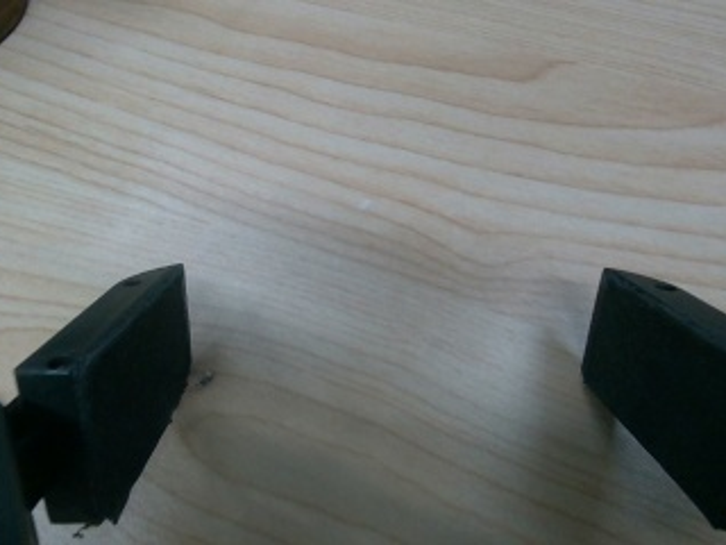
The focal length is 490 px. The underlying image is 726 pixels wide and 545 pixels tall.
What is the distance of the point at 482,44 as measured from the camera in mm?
149

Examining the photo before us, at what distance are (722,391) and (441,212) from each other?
2.71 inches

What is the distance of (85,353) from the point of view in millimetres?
60

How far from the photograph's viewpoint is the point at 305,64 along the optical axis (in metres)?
0.143

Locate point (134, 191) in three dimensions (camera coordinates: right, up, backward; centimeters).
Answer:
(-5.7, 2.0, -12.0)

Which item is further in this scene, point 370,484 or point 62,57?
point 62,57

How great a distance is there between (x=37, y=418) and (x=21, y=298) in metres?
0.060

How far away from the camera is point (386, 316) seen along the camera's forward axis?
10.8 centimetres

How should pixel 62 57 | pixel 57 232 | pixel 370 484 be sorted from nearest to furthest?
pixel 370 484, pixel 57 232, pixel 62 57

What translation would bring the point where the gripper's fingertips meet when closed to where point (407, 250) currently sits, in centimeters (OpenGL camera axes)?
(0.7, 1.1, -0.3)

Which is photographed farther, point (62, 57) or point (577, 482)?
point (62, 57)

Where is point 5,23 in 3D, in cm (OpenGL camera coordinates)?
(-10.8, 7.5, -14.3)

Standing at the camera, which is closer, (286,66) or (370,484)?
(370,484)

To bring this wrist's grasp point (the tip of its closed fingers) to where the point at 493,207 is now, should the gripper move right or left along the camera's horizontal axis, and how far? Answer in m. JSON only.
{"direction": "right", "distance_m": 0.029}

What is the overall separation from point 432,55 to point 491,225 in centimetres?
6.0

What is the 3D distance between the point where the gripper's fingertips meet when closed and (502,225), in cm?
3.6

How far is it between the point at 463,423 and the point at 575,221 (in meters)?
0.057

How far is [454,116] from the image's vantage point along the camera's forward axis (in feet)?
0.443

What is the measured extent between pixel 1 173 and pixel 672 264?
0.166 meters

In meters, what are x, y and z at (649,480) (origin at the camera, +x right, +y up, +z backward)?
(0.054, -0.039, -0.095)

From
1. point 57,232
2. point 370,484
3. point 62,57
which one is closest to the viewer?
point 370,484

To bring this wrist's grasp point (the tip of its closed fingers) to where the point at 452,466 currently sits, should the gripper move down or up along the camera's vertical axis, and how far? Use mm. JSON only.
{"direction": "down", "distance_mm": 30}

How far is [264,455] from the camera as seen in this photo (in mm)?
94

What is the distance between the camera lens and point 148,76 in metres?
0.138

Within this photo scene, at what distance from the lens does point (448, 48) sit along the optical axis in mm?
148

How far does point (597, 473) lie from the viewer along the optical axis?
0.095 metres
